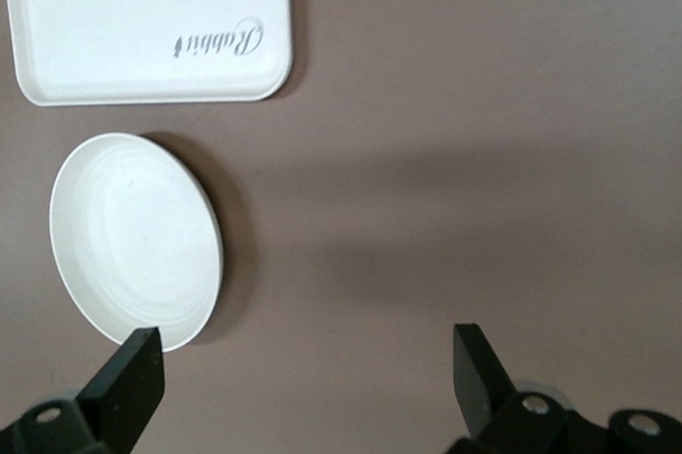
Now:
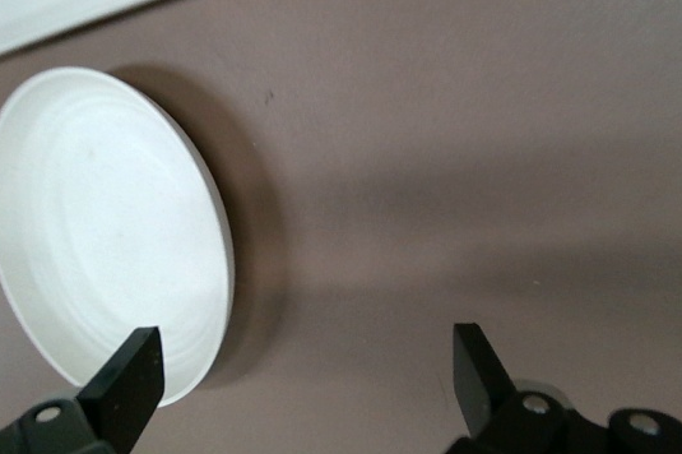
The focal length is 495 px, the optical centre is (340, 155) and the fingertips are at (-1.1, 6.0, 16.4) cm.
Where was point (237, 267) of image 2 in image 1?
[225, 268]
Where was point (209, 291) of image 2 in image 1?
[203, 282]
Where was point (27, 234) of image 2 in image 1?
[76, 230]
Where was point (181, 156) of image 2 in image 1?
[195, 196]
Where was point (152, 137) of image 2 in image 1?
[176, 181]
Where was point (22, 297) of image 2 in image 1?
[67, 272]
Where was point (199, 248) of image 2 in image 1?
[200, 253]
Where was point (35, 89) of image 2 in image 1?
[97, 140]
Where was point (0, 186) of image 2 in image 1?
[61, 198]
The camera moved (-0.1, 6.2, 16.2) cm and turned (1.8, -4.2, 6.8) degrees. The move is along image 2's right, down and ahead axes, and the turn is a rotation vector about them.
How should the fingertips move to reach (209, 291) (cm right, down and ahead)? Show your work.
In image 1: (203, 282)
Lens distortion: small
Without the rotation = (203, 282) rotated by (-1.8, 4.2, -6.8) degrees = (257, 310)
Disparity in x = 257 − 209 = 48 px
Pixels from centre = 257 − 340 = -83 px
Depth = (focal length × move right − pixels from centre × move ahead) ÷ disparity = (495 × (-0.1) − (-83) × 16.2) ÷ 48 = (-49.5 − (-1344.6)) ÷ 48 = 1295.1 ÷ 48 = 27.0 cm
Right of the camera = (x − centre x) × depth ÷ focal length = (209 − 340) × 27.0 ÷ 495 = -7.1 cm
Down from the camera = (y − centre y) × depth ÷ focal length = (291 − 155) × 27.0 ÷ 495 = 7.4 cm
From the fingertips = (right, down, depth) − fingertips = (-7.1, 7.4, 27.0) − (-1.1, 6.0, 16.4) = (-6.0, 1.4, 10.6) cm
Between the fingers? no
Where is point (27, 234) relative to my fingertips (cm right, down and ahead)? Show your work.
In image 1: (76, 230)
Lens distortion: small
Without the rotation = (76, 230) rotated by (-1.8, 4.2, -6.8) degrees = (131, 271)
Disparity in x = 131 − 27 = 104 px
Pixels from centre = 131 − 340 = -209 px
Depth = (focal length × move right − pixels from centre × move ahead) ÷ disparity = (495 × (-0.1) − (-209) × 16.2) ÷ 104 = (-49.5 − (-3385.8)) ÷ 104 = 3336.3 ÷ 104 = 32.1 cm
Right of the camera ≈ -20.6 cm
Down from the camera ≈ 5.2 cm
From the fingertips = (right, down, depth) − fingertips = (-20.6, 5.2, 32.1) − (-1.1, 6.0, 16.4) = (-19.5, -0.8, 15.7) cm
Between the fingers? no
